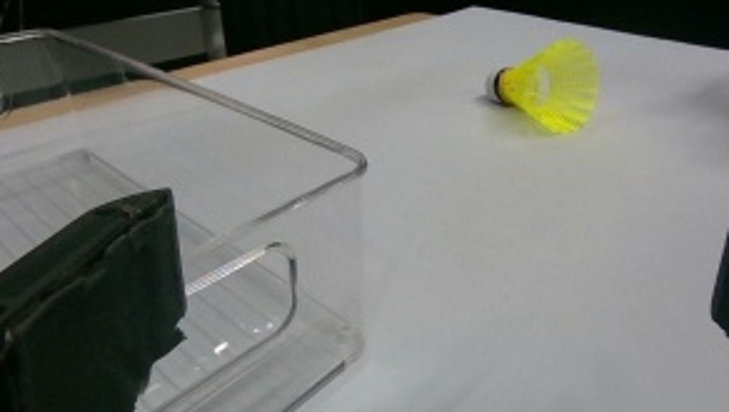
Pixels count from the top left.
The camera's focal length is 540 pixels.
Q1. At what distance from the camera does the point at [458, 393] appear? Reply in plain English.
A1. The depth is 0.190 m.

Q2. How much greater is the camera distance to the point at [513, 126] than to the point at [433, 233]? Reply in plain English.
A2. Roughly 0.113 m farther from the camera.

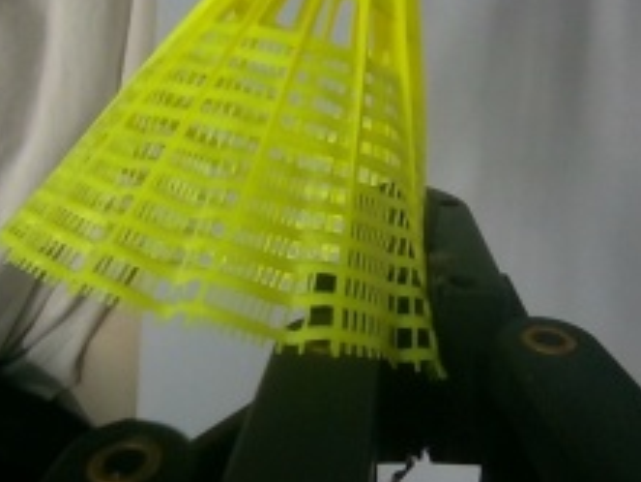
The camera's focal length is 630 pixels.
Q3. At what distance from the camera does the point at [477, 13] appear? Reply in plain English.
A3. The depth is 0.186 m.

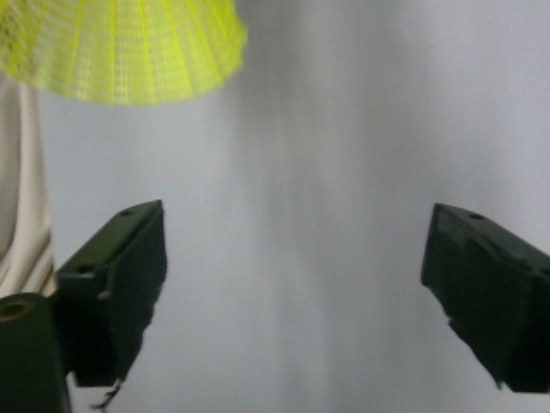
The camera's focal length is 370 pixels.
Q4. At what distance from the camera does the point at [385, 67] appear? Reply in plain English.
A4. The depth is 0.213 m.

